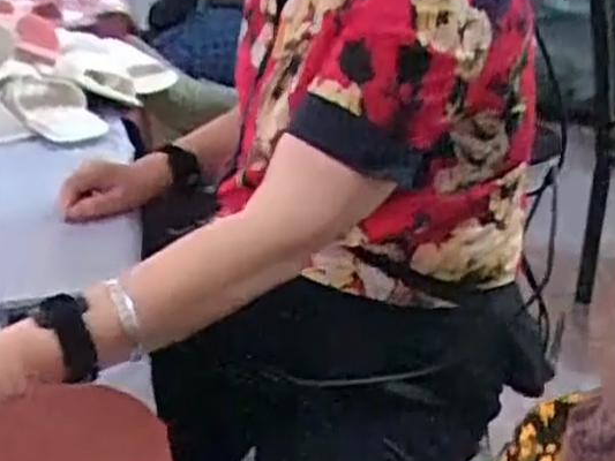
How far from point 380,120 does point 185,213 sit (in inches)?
19.58

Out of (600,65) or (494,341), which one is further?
(600,65)

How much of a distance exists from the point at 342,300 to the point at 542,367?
0.892 ft

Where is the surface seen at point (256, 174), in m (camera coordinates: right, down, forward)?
(-0.049, -0.054, 0.862)

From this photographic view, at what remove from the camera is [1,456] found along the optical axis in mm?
493

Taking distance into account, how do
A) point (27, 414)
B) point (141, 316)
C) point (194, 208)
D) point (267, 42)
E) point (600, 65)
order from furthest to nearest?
point (600, 65) > point (194, 208) > point (267, 42) > point (141, 316) > point (27, 414)

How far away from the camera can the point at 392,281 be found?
0.847 metres

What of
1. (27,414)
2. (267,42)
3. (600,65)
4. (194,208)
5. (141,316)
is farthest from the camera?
(600,65)

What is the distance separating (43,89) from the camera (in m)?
1.534

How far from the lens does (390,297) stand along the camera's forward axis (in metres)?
0.856

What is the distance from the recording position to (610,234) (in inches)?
94.39

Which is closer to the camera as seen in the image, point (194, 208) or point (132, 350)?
point (132, 350)

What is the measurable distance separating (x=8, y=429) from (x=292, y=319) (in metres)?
0.390

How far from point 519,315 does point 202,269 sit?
0.409 metres

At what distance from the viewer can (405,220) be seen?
0.813 m

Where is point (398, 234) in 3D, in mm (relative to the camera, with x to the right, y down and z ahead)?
(85, 4, 824)

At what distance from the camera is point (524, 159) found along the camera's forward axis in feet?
2.799

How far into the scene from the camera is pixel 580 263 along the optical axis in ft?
6.244

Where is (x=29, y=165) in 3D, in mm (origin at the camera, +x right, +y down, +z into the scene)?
(-390, -92, 1265)

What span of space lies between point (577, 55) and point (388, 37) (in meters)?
2.045

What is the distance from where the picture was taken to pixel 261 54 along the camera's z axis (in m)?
0.885

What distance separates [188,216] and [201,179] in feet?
0.185

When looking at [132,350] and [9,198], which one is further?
[9,198]
